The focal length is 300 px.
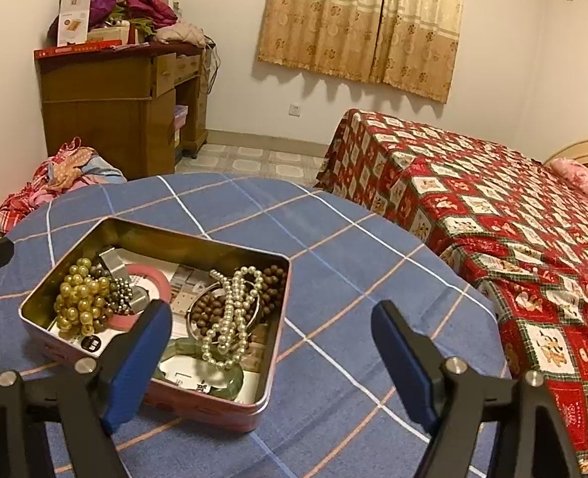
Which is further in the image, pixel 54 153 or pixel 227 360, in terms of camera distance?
pixel 54 153

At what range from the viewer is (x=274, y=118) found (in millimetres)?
2209

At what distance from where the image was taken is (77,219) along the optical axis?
313 mm

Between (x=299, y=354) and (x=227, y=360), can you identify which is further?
(x=299, y=354)

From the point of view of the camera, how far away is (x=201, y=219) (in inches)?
14.76

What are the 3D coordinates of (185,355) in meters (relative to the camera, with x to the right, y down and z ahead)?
(-0.086, 0.095, 0.220)

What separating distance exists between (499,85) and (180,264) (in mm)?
2886

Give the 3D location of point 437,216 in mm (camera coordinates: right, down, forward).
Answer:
(290, -41, 561)

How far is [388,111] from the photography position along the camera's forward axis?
2185 mm

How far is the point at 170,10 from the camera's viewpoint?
1163mm

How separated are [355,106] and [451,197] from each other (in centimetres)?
182.0

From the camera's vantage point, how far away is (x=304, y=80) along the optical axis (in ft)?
6.682

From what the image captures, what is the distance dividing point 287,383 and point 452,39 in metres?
2.550

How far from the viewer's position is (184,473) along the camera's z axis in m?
0.145

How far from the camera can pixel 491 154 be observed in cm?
123.3

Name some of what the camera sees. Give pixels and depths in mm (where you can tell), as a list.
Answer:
- table [352,263]: 358 mm
- pink bangle [152,278]
- cluttered cabinet [105,105]: 967 mm
- bed [500,233]: 487 mm
- tin [236,416]: 163 mm

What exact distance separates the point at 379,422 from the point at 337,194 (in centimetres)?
129.6

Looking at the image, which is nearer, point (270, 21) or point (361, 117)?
point (361, 117)
